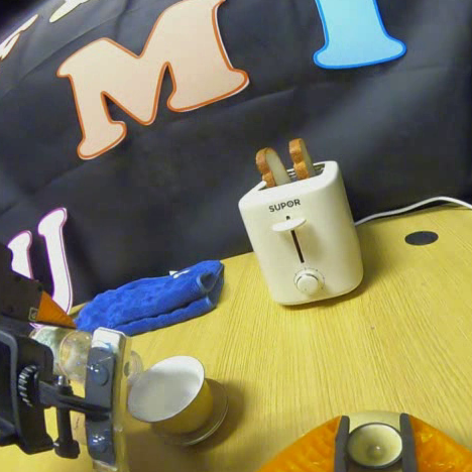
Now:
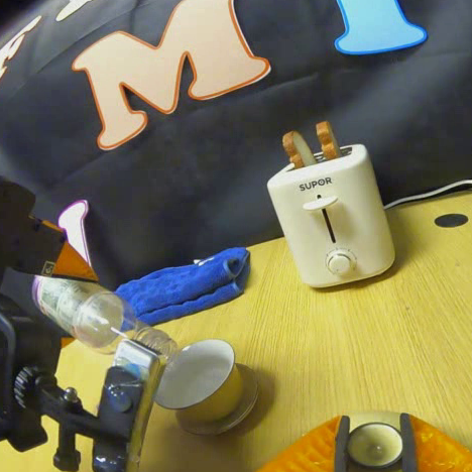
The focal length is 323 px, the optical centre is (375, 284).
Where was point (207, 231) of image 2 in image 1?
[183, 241]
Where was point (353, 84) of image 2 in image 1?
[330, 98]
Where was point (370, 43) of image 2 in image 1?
[348, 58]
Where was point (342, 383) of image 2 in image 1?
[307, 401]
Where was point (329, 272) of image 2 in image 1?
[297, 291]
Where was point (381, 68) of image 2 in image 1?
[359, 81]
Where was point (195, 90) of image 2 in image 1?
[173, 101]
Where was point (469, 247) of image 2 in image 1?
[436, 266]
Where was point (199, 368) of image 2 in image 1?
[169, 384]
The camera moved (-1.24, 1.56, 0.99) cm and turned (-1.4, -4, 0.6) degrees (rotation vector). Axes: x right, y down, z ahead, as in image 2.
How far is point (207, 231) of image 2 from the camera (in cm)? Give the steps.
Match in image 1: (183, 241)
Lens distortion: too large to triangulate
Depth by eye ~ 62.3 cm
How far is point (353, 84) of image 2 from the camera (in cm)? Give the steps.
Match in image 1: (330, 98)
Lens distortion: too large to triangulate
Depth by eye ~ 48.6 cm
